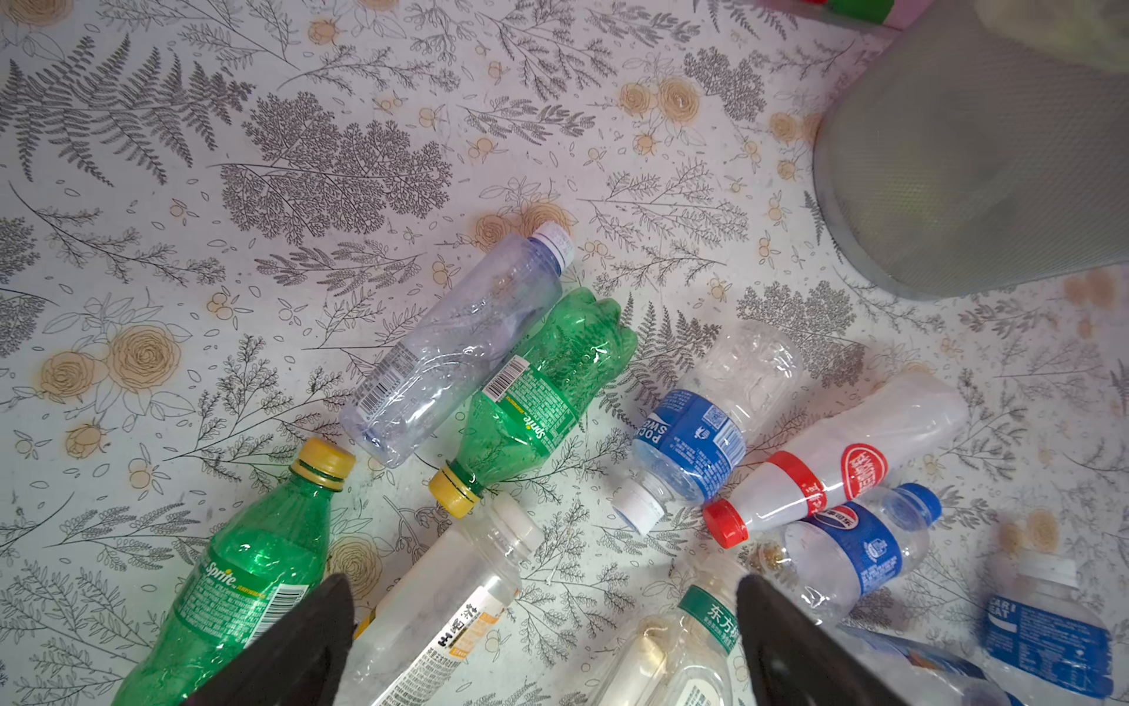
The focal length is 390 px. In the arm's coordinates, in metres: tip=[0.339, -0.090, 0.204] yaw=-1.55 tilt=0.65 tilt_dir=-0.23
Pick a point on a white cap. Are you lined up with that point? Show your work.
White cap: at (637, 506)
Where the gripper would land if lowered straight down: (496, 500)
Gap right in the image: about 0.091 m
Gap up in the image: about -0.005 m
Image right, in the arm's axes = (cos(yaw), sin(yaw)) = (cos(-1.55), sin(-1.55)) = (0.021, -1.000)
Image up, in the arm's axes = (-sin(yaw), cos(yaw)) = (1.000, 0.021)
Move = gap right * image right + gap up * image up = 0.091 * (0.021, -1.000) + (-0.005) * (1.000, 0.021) = (-0.003, -0.091) m
Target = tip + move = (0.339, -0.090) + (-0.003, -0.091) = (0.336, -0.181) m
Distance to move = sqrt((-0.003)^2 + (-0.091)^2) = 0.091 m
Lined up (within 0.02 m)? 0.091 >= 0.02, so no
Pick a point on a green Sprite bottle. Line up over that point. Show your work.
Green Sprite bottle: at (527, 408)
Where the gripper would land if lowered straight down: (496, 500)
Gap right in the image: about 0.015 m
Gap up in the image: about 0.053 m
Image right, in the arm's axes = (cos(yaw), sin(yaw)) = (cos(-1.55), sin(-1.55)) = (0.021, -1.000)
Image up, in the arm's axes = (-sin(yaw), cos(yaw)) = (1.000, 0.021)
Move = gap right * image right + gap up * image up = 0.015 * (0.021, -1.000) + 0.053 * (1.000, 0.021) = (0.053, -0.014) m
Target = tip + move = (0.339, -0.090) + (0.053, -0.014) = (0.392, -0.104) m
Distance to move = sqrt(0.053^2 + (-0.014)^2) = 0.055 m
Lined up already (within 0.02 m)? 0.055 >= 0.02, so no
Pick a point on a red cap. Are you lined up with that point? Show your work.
Red cap: at (727, 528)
Where the gripper would land if lowered straight down: (496, 500)
Gap right in the image: about 0.169 m
Gap up in the image: about -0.025 m
Image right, in the arm's axes = (cos(yaw), sin(yaw)) = (cos(-1.55), sin(-1.55)) = (0.021, -1.000)
Image up, in the arm's axes = (-sin(yaw), cos(yaw)) = (1.000, 0.021)
Move = gap right * image right + gap up * image up = 0.169 * (0.021, -1.000) + (-0.025) * (1.000, 0.021) = (-0.021, -0.170) m
Target = tip + move = (0.339, -0.090) + (-0.021, -0.170) = (0.318, -0.260) m
Distance to move = sqrt((-0.021)^2 + (-0.170)^2) = 0.171 m
Lined up (within 0.02 m)? 0.171 >= 0.02, so no
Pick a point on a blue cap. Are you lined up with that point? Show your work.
Blue cap: at (919, 493)
Where the gripper would land if lowered straight down: (496, 500)
Gap right in the image: about 0.333 m
Gap up in the image: about -0.005 m
Image right, in the arm's axes = (cos(yaw), sin(yaw)) = (cos(-1.55), sin(-1.55)) = (0.021, -1.000)
Image up, in the arm's axes = (-sin(yaw), cos(yaw)) = (1.000, 0.021)
Move = gap right * image right + gap up * image up = 0.333 * (0.021, -1.000) + (-0.005) * (1.000, 0.021) = (0.002, -0.333) m
Target = tip + move = (0.339, -0.090) + (0.002, -0.333) = (0.341, -0.423) m
Distance to move = sqrt(0.002^2 + (-0.333)^2) = 0.333 m
Lined up (within 0.02 m)? 0.333 >= 0.02, so no
